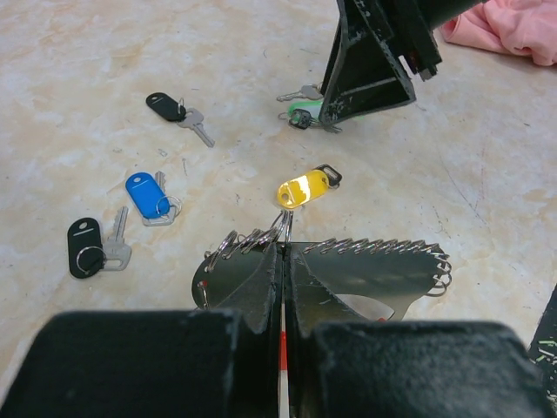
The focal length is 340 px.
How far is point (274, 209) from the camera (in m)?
0.276
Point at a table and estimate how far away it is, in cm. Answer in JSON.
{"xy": [462, 174], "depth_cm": 32.1}
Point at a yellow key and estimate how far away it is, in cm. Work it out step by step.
Pixel: (303, 189)
Edges: (302, 175), (314, 198)
Size in the image = sqrt((314 - 302)**2 + (198 - 175)**2) = 26 px
True size ~ 2.2 cm
Distance = focal length * true size / size in the image = 340 * 2.2 / 26 = 28.8 cm
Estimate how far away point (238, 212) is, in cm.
27.0
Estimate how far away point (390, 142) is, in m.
0.335
